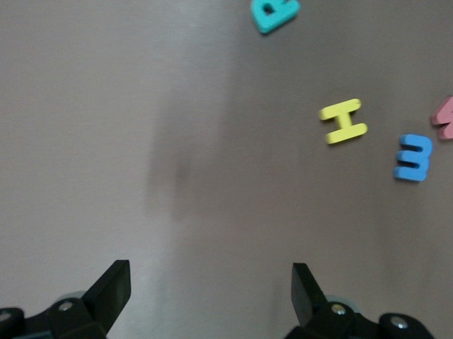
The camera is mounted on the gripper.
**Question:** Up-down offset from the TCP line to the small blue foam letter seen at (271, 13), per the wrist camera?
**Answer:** up 18.0 centimetres

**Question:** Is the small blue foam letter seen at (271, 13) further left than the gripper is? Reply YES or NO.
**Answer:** NO

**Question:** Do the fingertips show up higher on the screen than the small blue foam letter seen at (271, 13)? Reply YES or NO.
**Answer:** NO

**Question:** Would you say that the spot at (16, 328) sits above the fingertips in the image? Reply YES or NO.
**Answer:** NO

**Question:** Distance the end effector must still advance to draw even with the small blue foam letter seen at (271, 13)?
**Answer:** 6.2 centimetres

